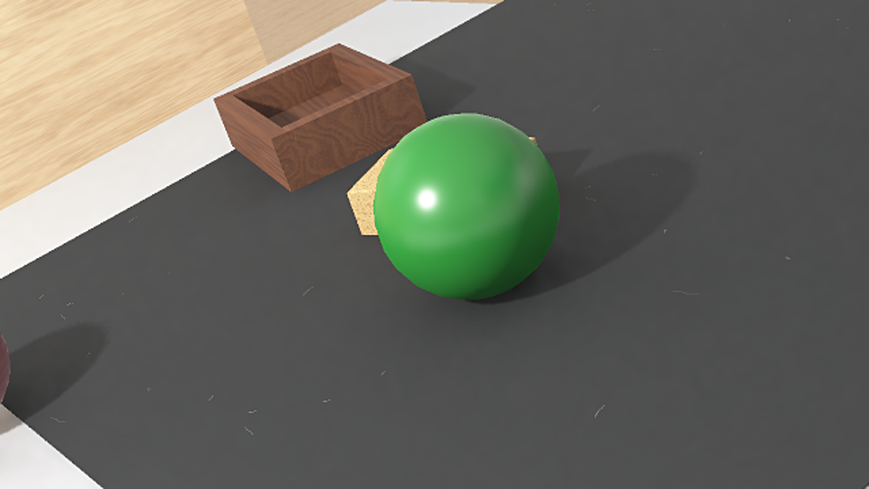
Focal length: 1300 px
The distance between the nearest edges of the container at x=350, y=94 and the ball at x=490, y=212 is 13.7 centimeters.
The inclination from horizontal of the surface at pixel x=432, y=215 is 64 deg.
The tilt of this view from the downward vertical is 65 deg.
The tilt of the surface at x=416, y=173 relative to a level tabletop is 38 deg.
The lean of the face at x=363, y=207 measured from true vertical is 0 deg.
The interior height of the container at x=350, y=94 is 2.0 centimeters.
